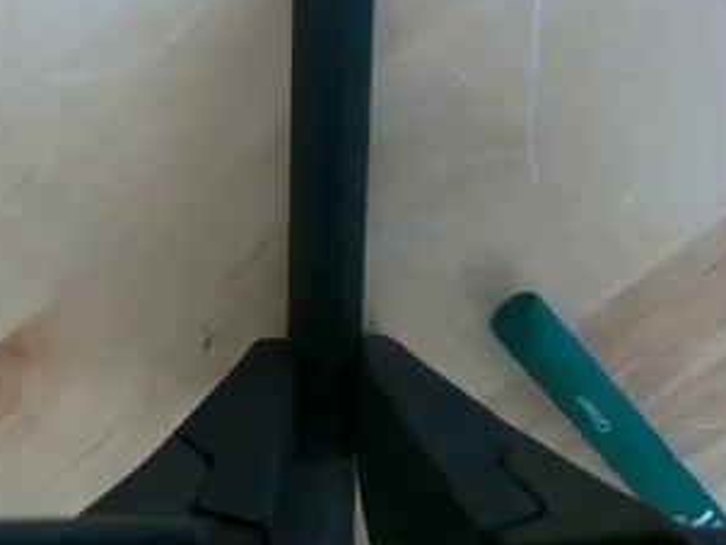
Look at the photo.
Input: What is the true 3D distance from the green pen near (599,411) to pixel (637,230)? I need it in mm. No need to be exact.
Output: 25 mm.
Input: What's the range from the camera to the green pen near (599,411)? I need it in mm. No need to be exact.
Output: 108 mm.
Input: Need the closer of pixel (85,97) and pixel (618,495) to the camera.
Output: Pixel (618,495).
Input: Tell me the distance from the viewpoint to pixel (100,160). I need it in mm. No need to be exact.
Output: 99 mm.
